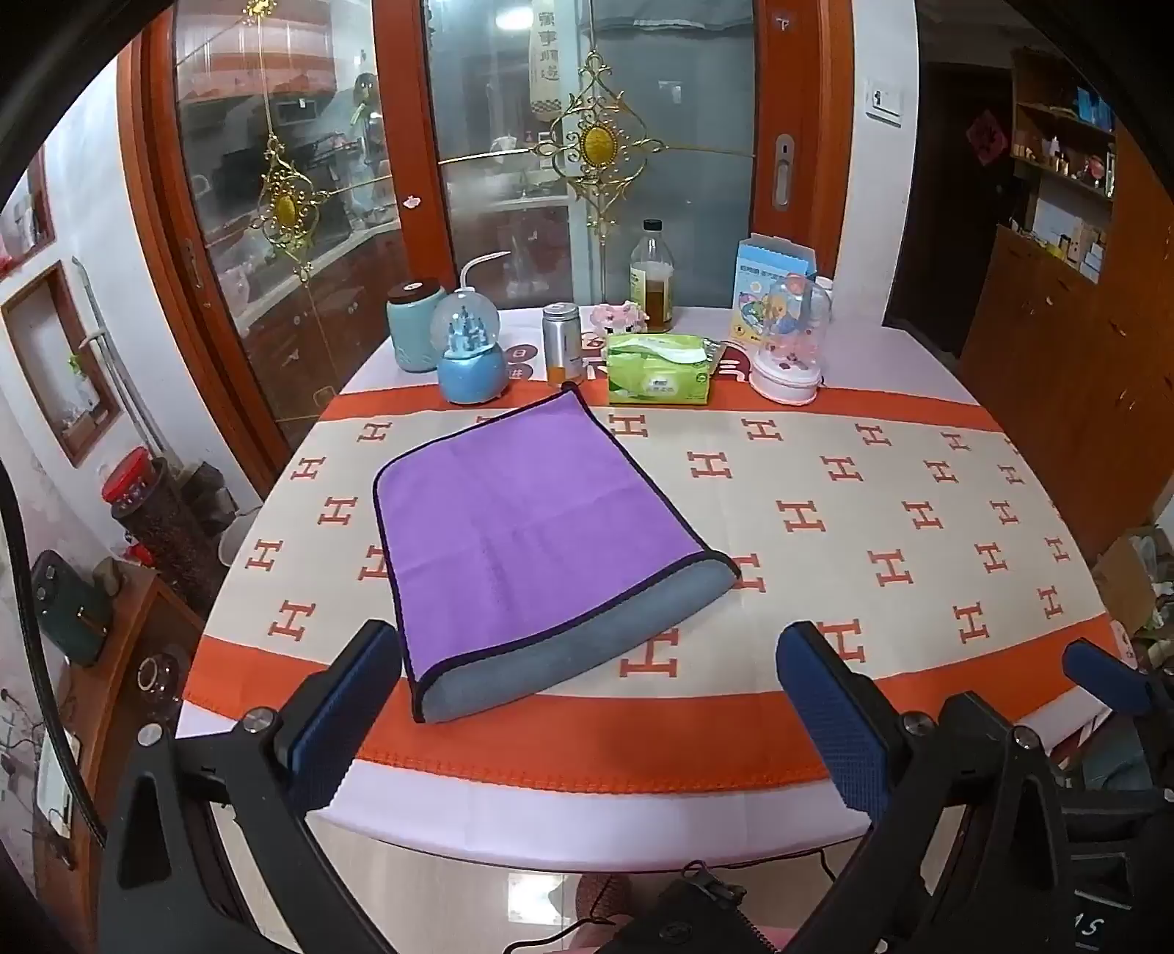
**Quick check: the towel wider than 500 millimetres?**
No

